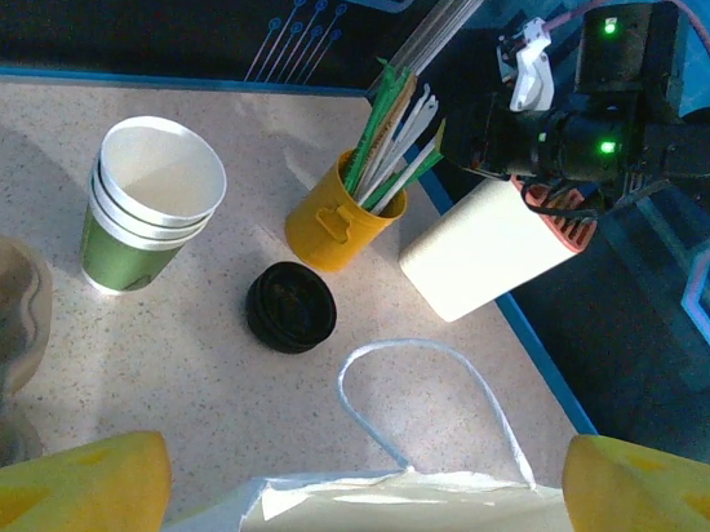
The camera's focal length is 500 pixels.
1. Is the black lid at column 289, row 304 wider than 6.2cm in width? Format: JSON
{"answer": true}
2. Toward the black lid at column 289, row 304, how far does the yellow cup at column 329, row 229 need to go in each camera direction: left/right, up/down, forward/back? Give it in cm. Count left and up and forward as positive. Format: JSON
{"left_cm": 3.9, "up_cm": -7.8, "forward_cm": -2.6}
